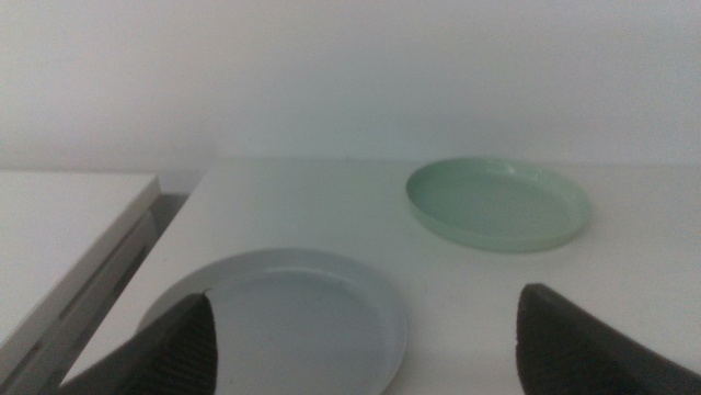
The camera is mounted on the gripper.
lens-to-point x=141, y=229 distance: 571 mm
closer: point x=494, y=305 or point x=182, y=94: point x=494, y=305
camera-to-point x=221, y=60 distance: 607 mm
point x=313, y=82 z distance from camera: 618 mm
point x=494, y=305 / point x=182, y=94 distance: 453 mm
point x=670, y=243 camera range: 491 mm
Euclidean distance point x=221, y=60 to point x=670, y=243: 531 mm
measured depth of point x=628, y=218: 541 mm
